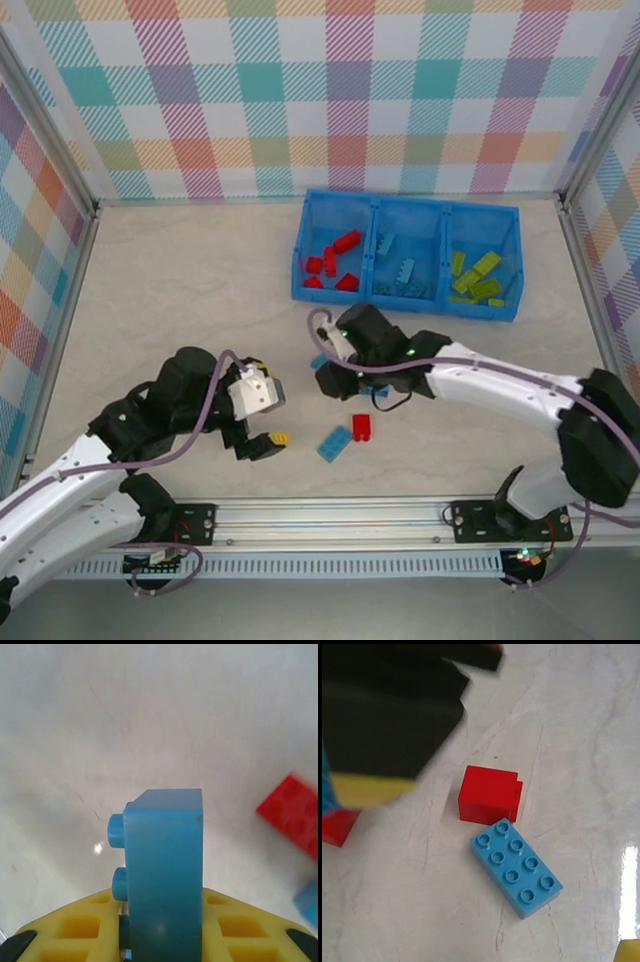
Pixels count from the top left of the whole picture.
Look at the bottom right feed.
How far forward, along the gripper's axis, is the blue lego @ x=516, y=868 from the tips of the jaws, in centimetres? About 13.7 cm, forward only.
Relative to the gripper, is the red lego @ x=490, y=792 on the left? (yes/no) No
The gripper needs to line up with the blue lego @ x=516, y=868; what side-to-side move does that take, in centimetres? Maybe 5.8 cm right.
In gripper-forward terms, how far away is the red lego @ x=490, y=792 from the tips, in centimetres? That'd be 17.4 cm.
